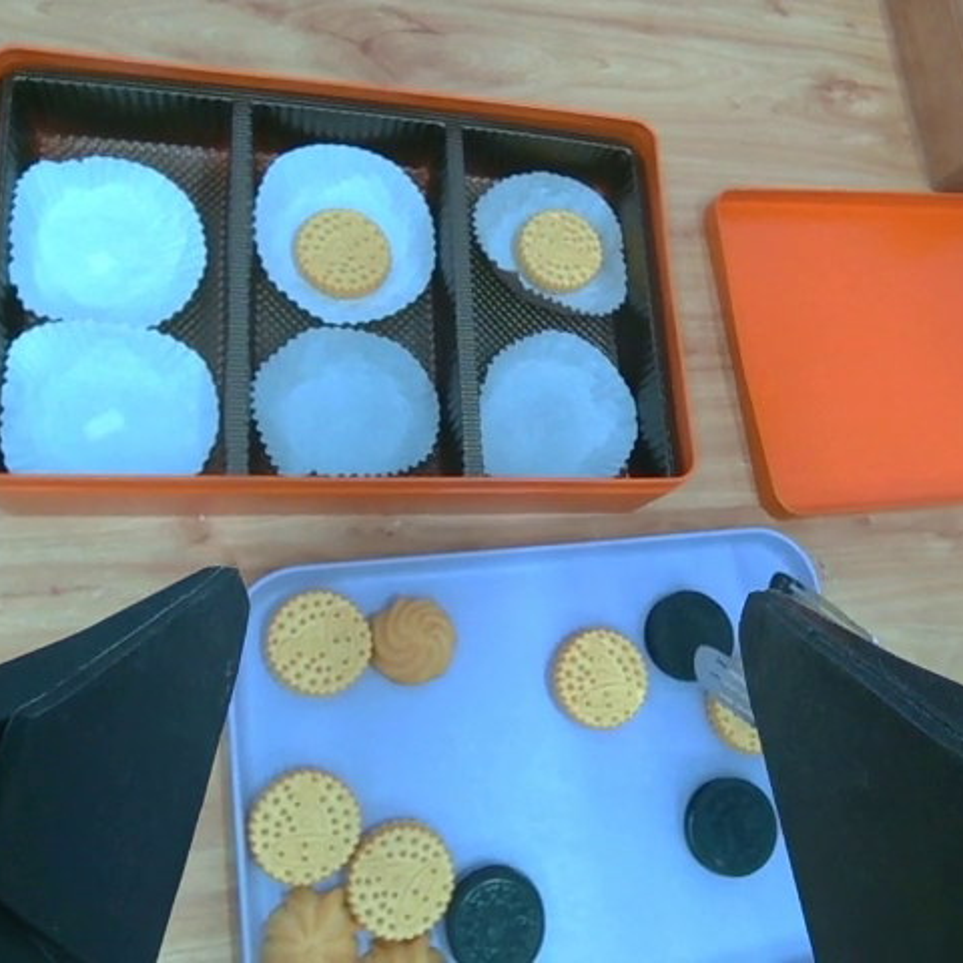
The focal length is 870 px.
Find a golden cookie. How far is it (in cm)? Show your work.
Pixel: (344, 253)
Opposite edges: (293, 253), (390, 253)
Span in the image = 390 − 293 = 97 px
True span ≈ 4.8 cm
Depth = focal length × true span / span in the image = 870 × 4.8 / 97 = 43.1 cm
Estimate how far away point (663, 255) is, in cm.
44.7
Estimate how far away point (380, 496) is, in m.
0.396
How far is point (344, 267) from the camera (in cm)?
43.5
